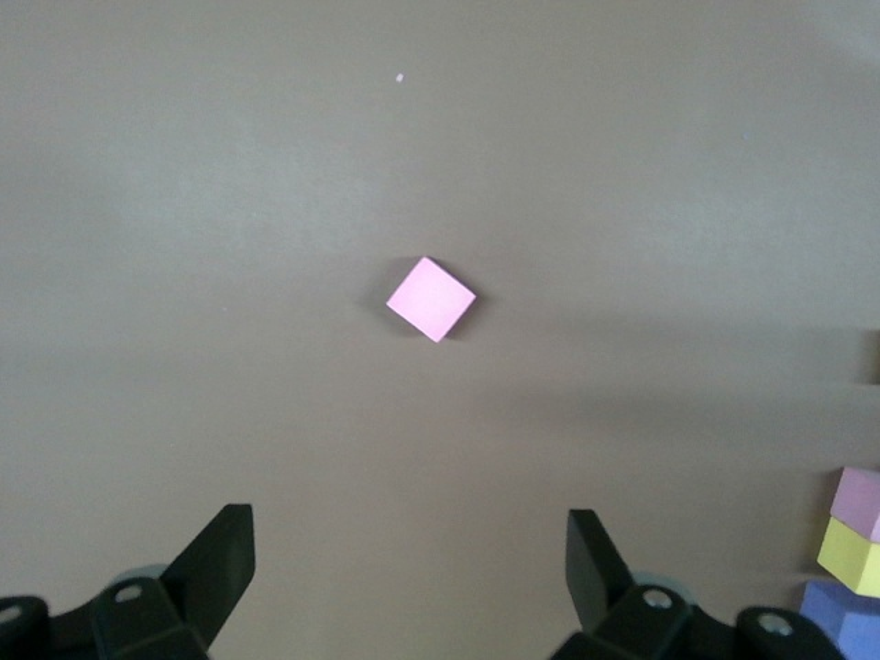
Viewing this photo on a small screen that starts at the top and scrolls down, which of the pink block @ (429, 299) or the yellow block @ (847, 556) comes into view first?
The pink block
Approaching the pink block @ (429, 299) to sweep it apart from the yellow block @ (847, 556): come at it from the left or right, in camera terms?
Right
If a robot asked for the item further left, in the camera's view, chose wrongly, which did it take, the pink block @ (429, 299) or the yellow block @ (847, 556)?
The yellow block
